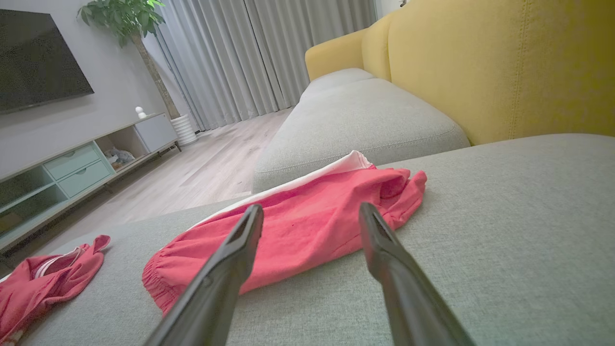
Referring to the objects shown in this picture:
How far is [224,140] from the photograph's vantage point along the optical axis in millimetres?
2759

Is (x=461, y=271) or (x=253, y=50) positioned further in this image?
(x=253, y=50)

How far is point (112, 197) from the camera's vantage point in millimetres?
2011

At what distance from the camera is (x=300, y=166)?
0.60 m

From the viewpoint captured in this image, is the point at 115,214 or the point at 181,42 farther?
the point at 181,42

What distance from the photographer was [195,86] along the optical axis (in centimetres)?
347.1

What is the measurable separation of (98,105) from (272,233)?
10.028 feet

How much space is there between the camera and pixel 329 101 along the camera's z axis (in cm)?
100.0

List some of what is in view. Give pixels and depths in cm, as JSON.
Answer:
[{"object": "shorts", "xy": [307, 225], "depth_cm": 23.3}, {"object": "TV cabinet", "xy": [71, 163], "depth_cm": 170.7}]

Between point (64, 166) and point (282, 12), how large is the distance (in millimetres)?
2857

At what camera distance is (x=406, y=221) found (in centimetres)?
24.0

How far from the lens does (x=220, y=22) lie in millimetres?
3055

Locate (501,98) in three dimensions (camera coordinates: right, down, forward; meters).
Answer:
(0.380, -0.185, 0.454)

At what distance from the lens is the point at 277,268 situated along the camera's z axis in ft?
0.64

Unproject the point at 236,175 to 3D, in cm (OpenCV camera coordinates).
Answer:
(-49.0, -11.6, 161.8)

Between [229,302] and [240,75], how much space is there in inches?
150.12

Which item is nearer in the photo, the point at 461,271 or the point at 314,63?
the point at 461,271

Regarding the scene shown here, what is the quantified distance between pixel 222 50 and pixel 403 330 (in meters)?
3.92
